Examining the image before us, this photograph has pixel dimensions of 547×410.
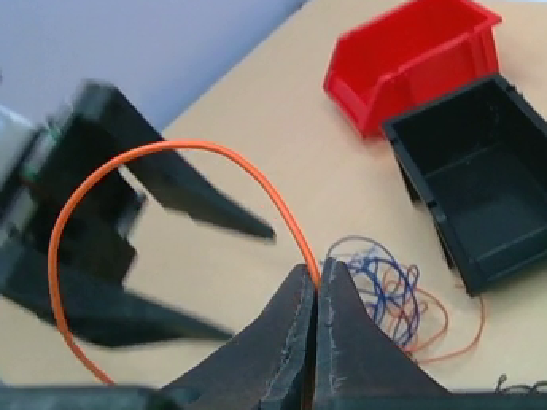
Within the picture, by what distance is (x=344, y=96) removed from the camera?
690 millimetres

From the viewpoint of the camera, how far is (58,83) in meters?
0.811

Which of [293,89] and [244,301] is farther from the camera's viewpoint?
[293,89]

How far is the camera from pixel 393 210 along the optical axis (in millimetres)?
594

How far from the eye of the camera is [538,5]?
73.1 cm

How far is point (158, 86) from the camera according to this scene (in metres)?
0.904

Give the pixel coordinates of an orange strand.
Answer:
(174, 145)

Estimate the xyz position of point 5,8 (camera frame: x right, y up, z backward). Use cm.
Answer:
(-30.4, 22.5, -74.8)

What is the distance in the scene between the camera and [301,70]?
0.837m

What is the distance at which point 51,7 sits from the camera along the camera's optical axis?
779 mm

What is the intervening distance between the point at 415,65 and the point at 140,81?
1.394ft

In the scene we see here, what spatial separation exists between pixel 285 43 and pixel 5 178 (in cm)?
66.6

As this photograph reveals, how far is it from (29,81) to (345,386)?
2.595 ft

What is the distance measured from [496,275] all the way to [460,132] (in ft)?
0.556

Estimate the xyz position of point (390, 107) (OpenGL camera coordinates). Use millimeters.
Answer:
(119, 100, -630)

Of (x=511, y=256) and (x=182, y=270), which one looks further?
(x=182, y=270)

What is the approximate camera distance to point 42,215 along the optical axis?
299 millimetres

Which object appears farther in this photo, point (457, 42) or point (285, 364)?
point (457, 42)
